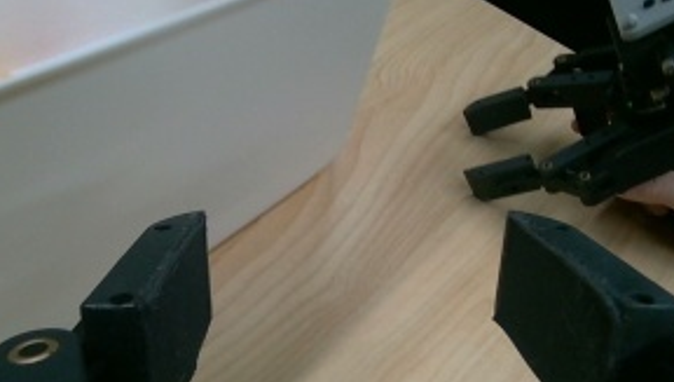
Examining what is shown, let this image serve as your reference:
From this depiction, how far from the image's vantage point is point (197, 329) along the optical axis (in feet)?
0.302

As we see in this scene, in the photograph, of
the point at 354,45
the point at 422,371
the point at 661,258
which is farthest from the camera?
the point at 661,258

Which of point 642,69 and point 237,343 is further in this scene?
point 642,69

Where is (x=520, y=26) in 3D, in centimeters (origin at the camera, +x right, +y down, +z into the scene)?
(16.2, -14.5, 46.9)

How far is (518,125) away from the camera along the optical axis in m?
0.378

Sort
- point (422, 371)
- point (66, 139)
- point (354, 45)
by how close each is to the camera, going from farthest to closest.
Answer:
point (422, 371)
point (354, 45)
point (66, 139)

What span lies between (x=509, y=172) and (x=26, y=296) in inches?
9.71

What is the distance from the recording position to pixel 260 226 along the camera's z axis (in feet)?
0.907

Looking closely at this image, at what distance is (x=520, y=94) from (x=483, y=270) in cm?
12.1

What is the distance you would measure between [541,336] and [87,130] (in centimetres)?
11.8

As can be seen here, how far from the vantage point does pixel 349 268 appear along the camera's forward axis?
0.889ft

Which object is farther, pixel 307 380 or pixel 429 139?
pixel 429 139

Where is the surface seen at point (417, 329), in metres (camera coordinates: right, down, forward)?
(0.041, 0.070, 0.257)

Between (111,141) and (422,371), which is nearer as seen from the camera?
(111,141)

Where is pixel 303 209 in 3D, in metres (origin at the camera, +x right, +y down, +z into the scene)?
(-0.020, 0.011, 0.289)

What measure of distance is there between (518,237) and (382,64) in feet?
1.034

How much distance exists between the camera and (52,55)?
30.1 centimetres

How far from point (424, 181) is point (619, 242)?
126 mm

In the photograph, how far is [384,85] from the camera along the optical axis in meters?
0.377

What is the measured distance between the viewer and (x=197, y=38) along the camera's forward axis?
0.142m

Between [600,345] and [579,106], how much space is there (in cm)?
28.7

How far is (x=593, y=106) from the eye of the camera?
1.050ft

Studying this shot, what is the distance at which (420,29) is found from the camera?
433mm
